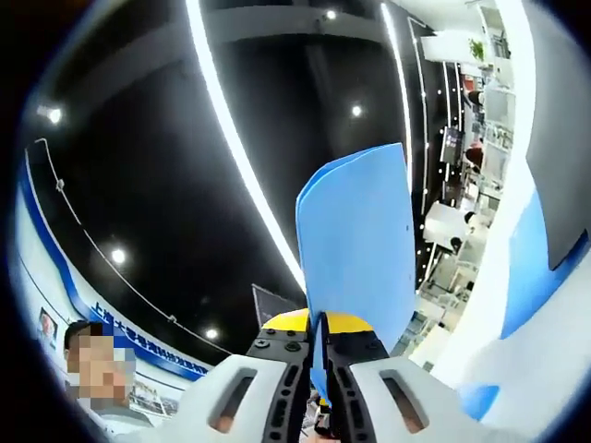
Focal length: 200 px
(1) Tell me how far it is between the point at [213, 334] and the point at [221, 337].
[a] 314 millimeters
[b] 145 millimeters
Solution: b
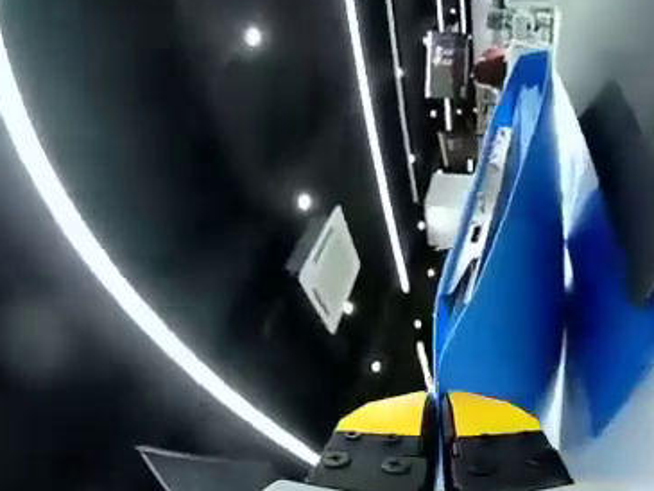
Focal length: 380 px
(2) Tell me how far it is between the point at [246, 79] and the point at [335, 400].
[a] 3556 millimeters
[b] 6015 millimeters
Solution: a
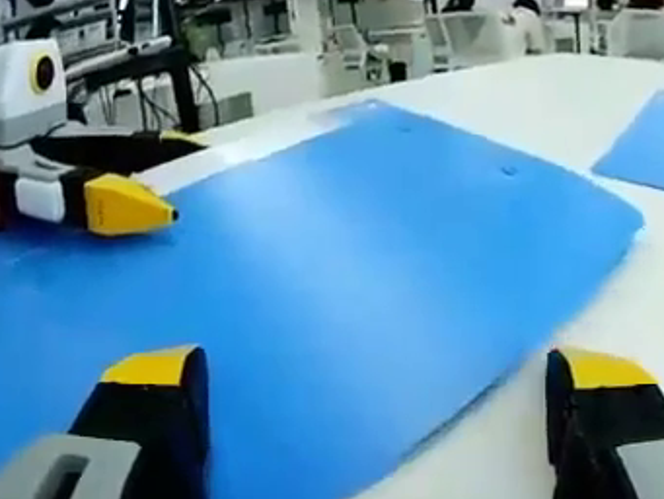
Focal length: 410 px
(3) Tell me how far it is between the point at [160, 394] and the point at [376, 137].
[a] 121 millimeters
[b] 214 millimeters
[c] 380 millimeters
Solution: b
